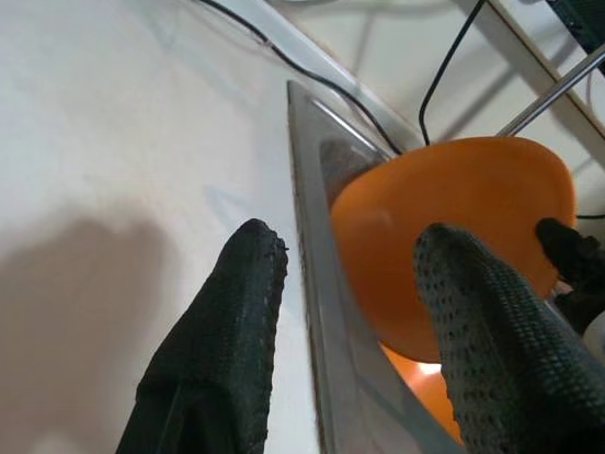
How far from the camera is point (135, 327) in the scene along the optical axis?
13.9 centimetres

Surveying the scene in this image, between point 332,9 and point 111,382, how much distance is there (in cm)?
50.1

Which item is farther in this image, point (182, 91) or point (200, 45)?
point (200, 45)

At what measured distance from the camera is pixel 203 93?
29.8 cm

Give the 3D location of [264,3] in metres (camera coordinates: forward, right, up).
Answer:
(0.501, -0.044, 0.258)

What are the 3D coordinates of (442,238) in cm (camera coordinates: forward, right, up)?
(9.1, 2.9, -0.2)

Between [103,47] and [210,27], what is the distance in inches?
7.61

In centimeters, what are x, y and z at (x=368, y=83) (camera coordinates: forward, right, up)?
(57.2, 8.7, 18.8)

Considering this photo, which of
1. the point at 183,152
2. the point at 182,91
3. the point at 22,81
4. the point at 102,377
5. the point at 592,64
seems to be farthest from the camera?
the point at 592,64

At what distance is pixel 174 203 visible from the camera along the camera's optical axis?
0.193m

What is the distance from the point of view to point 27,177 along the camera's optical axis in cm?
15.0

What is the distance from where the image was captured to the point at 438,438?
0.209 m

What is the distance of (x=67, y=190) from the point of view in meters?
0.158

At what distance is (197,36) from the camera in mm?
373

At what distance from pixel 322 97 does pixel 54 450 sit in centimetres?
47.0

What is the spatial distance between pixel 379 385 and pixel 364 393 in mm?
16

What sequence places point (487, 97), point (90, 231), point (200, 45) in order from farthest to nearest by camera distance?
point (487, 97), point (200, 45), point (90, 231)

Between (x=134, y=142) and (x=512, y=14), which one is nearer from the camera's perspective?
(x=134, y=142)

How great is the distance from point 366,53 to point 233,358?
0.547m

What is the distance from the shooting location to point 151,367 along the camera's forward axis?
2.52 inches

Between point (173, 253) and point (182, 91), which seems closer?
point (173, 253)

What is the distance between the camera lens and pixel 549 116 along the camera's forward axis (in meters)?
0.604

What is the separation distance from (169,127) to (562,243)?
0.244 meters
